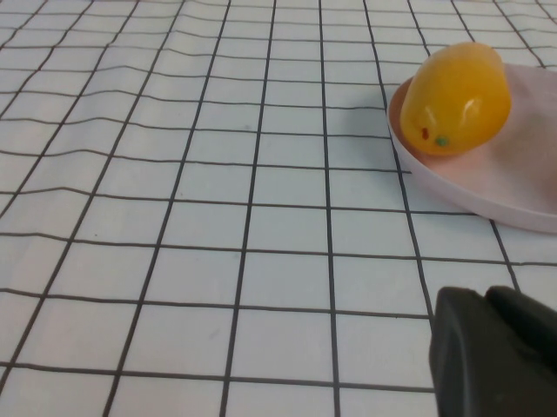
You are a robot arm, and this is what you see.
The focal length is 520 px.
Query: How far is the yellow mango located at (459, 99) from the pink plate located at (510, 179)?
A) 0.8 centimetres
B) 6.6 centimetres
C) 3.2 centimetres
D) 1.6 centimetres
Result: B) 6.6 centimetres
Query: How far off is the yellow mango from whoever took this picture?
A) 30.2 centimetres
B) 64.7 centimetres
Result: A) 30.2 centimetres
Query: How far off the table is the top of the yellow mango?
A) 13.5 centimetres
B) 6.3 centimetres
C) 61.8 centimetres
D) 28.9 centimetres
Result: B) 6.3 centimetres
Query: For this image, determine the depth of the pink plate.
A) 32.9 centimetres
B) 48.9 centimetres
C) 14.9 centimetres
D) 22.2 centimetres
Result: A) 32.9 centimetres
